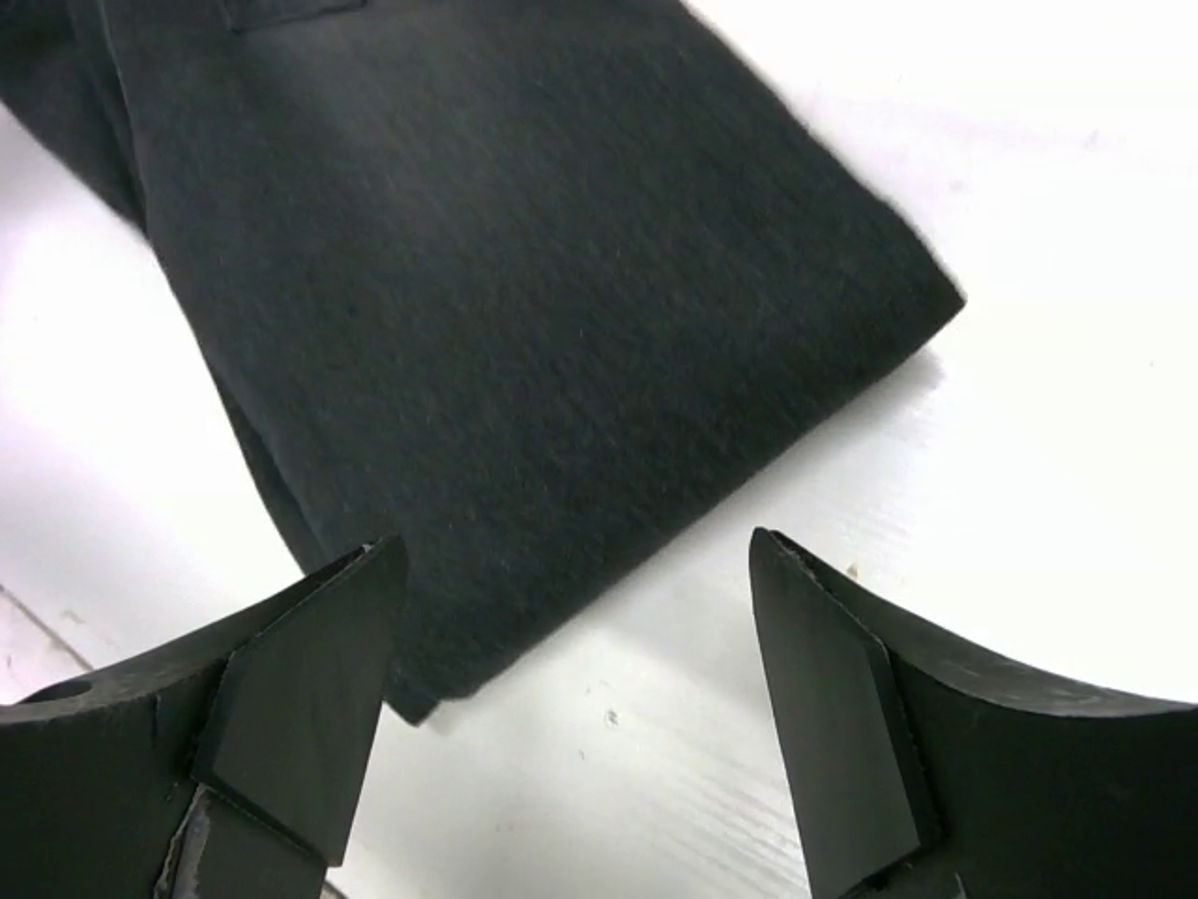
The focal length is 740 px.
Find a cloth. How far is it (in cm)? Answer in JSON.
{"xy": [521, 276], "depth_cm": 21.9}
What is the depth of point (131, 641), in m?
0.296
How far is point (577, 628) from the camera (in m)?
0.224
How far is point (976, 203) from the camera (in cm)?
20.1
